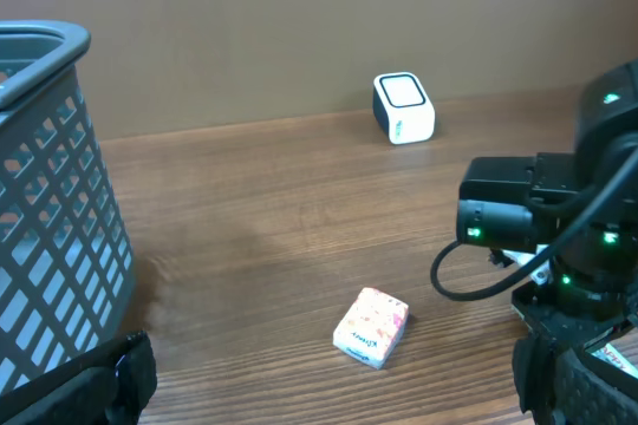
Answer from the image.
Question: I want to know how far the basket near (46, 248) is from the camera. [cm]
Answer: approx. 27.7 cm

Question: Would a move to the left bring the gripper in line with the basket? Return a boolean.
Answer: true

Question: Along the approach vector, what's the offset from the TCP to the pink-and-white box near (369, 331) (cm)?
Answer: approx. 23.2 cm

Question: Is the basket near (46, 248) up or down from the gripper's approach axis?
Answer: down

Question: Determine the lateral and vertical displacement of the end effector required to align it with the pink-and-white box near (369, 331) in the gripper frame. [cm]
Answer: 2.9 cm to the right, 21.1 cm down

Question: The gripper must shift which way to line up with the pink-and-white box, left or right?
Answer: right

